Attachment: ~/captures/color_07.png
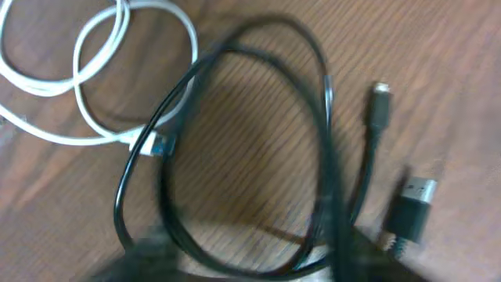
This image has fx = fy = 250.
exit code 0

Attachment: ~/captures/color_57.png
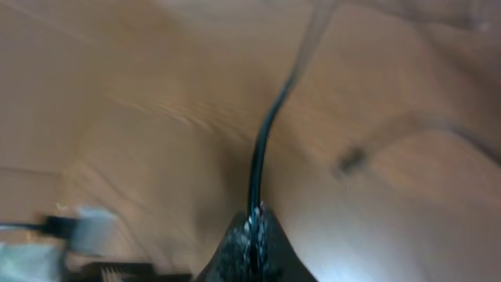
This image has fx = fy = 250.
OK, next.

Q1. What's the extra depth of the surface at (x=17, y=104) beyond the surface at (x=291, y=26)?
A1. around 24.2 centimeters

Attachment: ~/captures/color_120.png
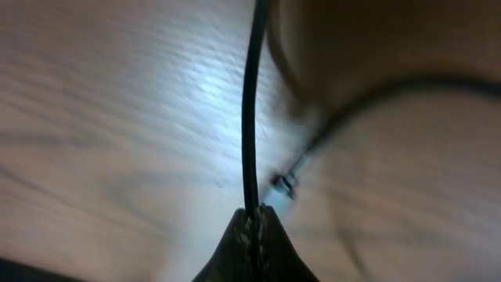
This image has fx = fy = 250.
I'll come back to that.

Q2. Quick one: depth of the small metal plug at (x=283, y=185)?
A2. around 13.7 centimeters

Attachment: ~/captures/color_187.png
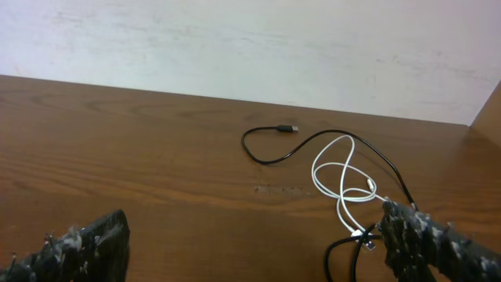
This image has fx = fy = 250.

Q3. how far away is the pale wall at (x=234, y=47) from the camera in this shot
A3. around 53.6 centimeters

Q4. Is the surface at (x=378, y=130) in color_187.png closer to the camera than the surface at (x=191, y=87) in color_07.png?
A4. no

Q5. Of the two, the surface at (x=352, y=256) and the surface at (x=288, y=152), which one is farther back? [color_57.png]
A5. the surface at (x=288, y=152)

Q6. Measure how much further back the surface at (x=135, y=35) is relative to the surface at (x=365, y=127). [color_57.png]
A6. around 42.0 centimeters

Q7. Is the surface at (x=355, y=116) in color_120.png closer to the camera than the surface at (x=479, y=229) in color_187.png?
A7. yes

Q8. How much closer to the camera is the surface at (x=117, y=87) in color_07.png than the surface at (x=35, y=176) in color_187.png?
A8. 16.6 centimeters

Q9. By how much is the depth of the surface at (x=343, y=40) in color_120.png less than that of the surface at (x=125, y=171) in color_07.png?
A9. 5.8 centimeters

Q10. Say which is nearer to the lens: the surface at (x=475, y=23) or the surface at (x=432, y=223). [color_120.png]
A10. the surface at (x=475, y=23)

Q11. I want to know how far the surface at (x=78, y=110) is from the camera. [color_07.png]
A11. around 16.1 centimeters

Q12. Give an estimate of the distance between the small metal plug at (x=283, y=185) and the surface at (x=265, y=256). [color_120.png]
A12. around 7.5 centimeters

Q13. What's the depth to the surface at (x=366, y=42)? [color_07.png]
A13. around 15.8 centimeters

